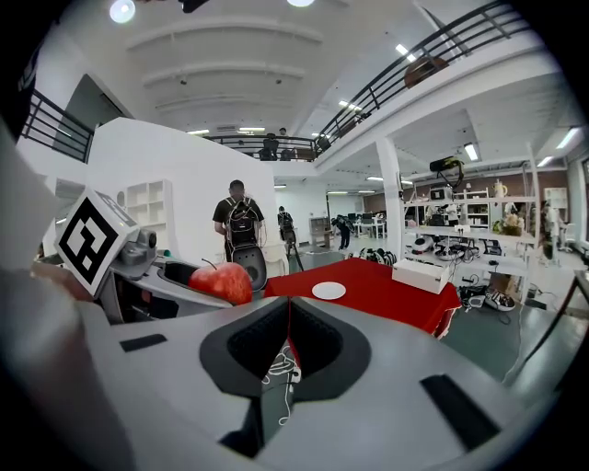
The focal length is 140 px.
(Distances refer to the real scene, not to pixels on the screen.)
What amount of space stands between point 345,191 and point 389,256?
456.9cm

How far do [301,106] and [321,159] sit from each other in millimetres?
2833

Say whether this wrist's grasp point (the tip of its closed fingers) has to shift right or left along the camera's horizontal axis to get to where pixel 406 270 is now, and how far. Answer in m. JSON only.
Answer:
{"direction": "right", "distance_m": 0.523}

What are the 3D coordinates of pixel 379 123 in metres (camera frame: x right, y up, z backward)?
(1.507, 1.876, -1.831)

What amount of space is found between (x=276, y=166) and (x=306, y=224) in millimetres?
2527

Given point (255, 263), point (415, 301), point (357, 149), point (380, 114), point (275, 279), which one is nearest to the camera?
point (415, 301)

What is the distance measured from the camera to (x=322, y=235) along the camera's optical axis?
5.610 m

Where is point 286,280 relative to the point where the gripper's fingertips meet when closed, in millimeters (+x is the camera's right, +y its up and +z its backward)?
(-30, -235, -690)

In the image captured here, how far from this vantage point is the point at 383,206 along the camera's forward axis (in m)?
5.330

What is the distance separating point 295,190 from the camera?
5.227 m

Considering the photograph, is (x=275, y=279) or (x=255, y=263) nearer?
(x=275, y=279)

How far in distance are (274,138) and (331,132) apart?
68.76 inches

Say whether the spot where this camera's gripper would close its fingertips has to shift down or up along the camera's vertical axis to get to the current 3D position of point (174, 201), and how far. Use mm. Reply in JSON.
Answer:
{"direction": "up", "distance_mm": 517}

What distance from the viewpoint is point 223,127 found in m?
5.171

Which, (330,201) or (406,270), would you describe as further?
(330,201)

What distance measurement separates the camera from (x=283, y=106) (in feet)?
15.173

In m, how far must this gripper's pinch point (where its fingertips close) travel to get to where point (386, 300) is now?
0.557

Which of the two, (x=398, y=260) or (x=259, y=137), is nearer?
(x=398, y=260)

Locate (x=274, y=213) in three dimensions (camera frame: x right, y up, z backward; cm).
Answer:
(-30.9, 29.8, -233.4)

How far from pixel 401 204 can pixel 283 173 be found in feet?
9.903

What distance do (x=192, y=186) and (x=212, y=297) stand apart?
243.7 centimetres

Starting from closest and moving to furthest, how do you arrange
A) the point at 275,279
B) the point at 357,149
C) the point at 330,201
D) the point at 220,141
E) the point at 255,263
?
1. the point at 275,279
2. the point at 255,263
3. the point at 357,149
4. the point at 220,141
5. the point at 330,201

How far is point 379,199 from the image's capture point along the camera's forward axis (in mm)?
5447

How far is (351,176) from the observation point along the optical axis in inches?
192.62

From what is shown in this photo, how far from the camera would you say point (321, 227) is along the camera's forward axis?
5.590 metres

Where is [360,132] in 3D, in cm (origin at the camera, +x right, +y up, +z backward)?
(129.4, 191.4, -219.3)

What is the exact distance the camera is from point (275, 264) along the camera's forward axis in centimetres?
215.2
